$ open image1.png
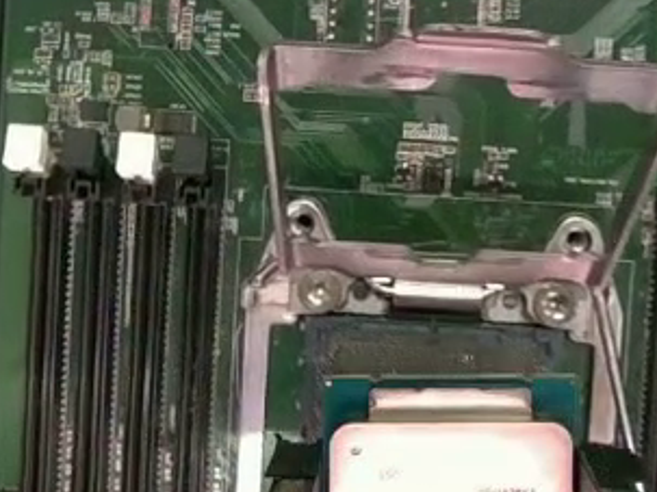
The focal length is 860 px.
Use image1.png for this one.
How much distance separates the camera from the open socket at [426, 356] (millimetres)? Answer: 161 mm.
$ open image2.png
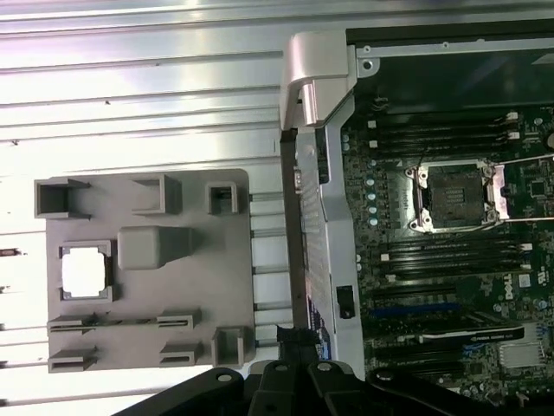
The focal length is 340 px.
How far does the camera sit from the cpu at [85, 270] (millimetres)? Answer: 349 mm.
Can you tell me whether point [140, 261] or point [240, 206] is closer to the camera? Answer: Point [140, 261].
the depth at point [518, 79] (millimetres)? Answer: 293 mm.
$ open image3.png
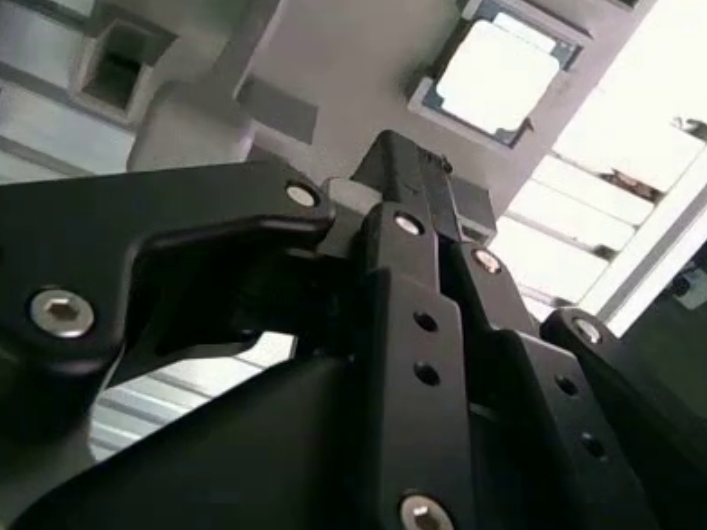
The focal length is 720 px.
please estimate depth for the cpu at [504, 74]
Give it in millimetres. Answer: 304 mm.
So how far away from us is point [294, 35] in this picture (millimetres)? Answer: 312 mm.
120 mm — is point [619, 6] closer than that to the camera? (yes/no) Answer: No.
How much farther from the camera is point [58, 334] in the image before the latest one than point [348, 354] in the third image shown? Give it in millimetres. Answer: 262 mm.
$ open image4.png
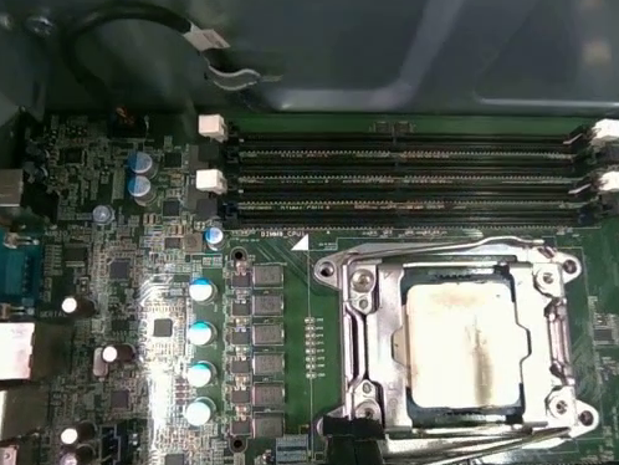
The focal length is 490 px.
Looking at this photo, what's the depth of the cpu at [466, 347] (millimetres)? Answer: 172 mm.
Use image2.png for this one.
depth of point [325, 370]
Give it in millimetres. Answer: 118 mm.
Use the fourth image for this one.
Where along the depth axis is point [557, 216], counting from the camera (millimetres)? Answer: 191 mm.
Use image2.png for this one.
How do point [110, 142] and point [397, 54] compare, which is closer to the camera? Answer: Point [397, 54].
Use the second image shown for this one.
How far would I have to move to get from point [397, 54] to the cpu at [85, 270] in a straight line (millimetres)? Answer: 343 mm.
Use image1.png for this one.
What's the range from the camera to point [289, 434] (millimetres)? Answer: 179 mm.
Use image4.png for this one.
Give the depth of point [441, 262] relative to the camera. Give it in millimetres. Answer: 181 mm.
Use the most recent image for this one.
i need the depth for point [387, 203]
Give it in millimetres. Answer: 190 mm.
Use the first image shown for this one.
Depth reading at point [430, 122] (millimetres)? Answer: 172 mm.
